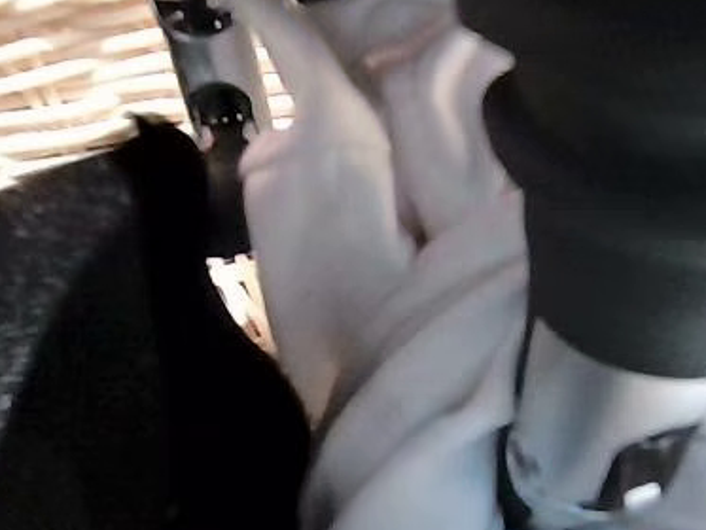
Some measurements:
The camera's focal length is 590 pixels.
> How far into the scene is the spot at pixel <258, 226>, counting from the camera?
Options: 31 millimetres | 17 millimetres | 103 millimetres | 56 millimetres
103 millimetres
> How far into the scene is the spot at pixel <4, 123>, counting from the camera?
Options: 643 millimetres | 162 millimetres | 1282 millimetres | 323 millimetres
162 millimetres
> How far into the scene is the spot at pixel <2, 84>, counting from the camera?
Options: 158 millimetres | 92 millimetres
158 millimetres
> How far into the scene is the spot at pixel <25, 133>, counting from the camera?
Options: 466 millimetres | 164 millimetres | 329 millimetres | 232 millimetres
164 millimetres
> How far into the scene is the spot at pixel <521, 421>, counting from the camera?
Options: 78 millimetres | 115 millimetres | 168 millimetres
78 millimetres
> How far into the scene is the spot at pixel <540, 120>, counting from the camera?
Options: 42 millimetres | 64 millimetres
64 millimetres
